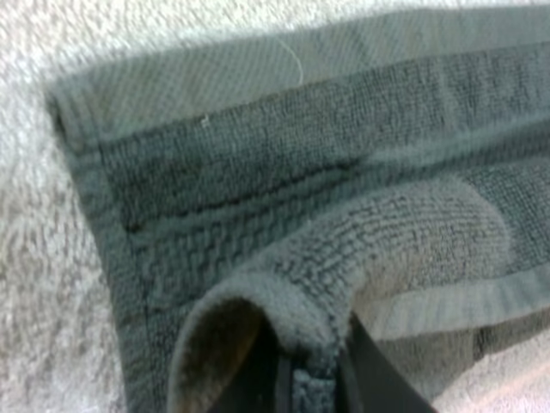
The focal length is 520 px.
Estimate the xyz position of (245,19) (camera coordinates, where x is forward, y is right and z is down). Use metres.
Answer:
(0.154, -0.012, -0.058)

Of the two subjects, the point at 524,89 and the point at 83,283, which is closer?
the point at 83,283

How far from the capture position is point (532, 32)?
222 mm

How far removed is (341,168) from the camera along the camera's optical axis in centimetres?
13.4

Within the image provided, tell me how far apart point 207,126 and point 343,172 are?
0.039 m

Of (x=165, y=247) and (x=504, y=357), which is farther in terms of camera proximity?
(x=504, y=357)

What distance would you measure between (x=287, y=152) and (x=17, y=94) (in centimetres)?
6.5

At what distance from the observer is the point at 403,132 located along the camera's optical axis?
144 mm

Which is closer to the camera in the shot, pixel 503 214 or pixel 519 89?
pixel 503 214

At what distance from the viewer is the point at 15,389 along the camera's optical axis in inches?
5.12

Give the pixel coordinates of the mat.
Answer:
[34,257]

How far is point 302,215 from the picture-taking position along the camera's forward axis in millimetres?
129

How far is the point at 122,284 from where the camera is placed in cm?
12.0

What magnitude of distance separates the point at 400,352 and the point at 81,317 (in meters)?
0.086

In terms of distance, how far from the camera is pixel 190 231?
11.4 centimetres

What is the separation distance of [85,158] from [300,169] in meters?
0.053

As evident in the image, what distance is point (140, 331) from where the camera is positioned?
11.4 centimetres

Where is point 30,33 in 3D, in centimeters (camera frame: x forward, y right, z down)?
(12.3, -6.0, -4.3)
